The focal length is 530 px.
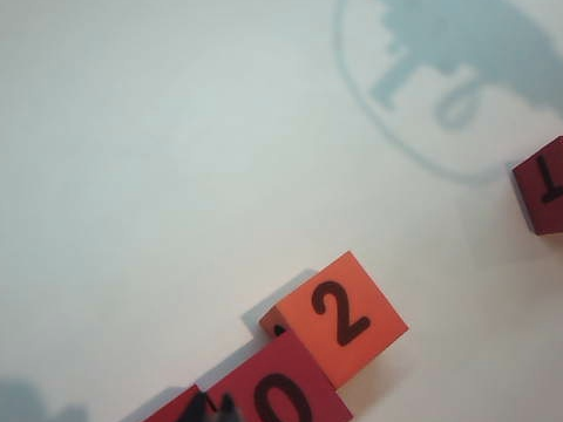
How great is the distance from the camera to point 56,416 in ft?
0.900

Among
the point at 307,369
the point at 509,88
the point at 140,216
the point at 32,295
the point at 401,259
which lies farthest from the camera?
the point at 509,88

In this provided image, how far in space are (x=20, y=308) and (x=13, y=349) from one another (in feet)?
0.071

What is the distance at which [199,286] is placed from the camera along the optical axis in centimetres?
31.2

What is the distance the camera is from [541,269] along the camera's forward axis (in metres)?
0.359

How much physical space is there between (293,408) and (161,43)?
25.4 cm

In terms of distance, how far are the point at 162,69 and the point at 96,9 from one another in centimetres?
6.5

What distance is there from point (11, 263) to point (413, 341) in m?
0.238

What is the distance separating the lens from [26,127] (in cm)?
32.6

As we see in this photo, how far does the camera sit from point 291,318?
26.4 centimetres

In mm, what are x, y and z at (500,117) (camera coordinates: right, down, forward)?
(161, -69, 399)

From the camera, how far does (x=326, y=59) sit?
388mm

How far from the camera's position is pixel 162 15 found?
1.228 feet

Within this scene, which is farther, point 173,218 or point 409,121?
point 409,121

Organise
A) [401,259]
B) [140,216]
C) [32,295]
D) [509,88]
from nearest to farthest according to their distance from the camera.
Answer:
[32,295] < [140,216] < [401,259] < [509,88]

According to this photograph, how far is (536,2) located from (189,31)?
291 millimetres

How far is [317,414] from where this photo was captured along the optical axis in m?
0.250

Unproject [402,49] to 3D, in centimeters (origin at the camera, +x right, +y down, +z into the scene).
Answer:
(9.2, -12.2, 40.5)

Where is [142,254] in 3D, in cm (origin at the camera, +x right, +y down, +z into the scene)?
(-8.2, 2.6, 31.2)

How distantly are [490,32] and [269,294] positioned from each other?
28.1cm

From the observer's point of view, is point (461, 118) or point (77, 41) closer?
point (77, 41)

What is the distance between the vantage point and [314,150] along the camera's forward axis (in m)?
0.359

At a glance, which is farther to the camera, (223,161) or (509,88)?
(509,88)
